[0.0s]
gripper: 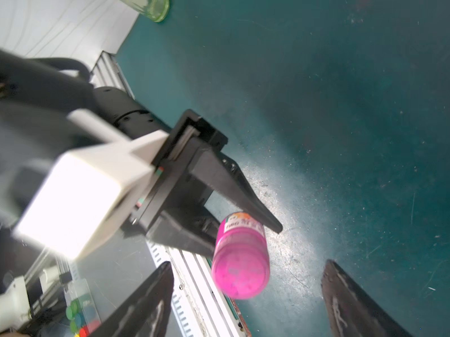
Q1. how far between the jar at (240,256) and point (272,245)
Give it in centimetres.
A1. Around 22 cm.

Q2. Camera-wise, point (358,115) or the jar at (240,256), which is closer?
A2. That would be the jar at (240,256).

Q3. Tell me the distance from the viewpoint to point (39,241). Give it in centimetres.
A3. Roughly 7 cm from the viewpoint.

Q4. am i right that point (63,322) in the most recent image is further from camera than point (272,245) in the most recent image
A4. Yes

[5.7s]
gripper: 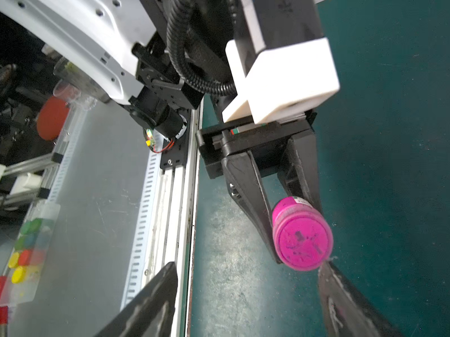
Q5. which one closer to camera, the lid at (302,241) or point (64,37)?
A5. The closer one is the lid at (302,241).

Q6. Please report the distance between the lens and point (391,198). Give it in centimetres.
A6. 26 cm, roughly.

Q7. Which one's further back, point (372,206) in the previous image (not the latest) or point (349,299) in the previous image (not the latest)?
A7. Farther: point (372,206) in the previous image (not the latest)

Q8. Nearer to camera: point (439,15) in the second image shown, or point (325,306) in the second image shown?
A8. It looks like point (325,306) in the second image shown is nearer.

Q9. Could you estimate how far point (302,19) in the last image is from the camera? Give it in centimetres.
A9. 7 cm or so.

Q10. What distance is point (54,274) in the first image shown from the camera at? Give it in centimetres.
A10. Maybe 67 cm.

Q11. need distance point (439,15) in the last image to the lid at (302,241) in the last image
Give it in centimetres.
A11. Estimated: 55 cm.

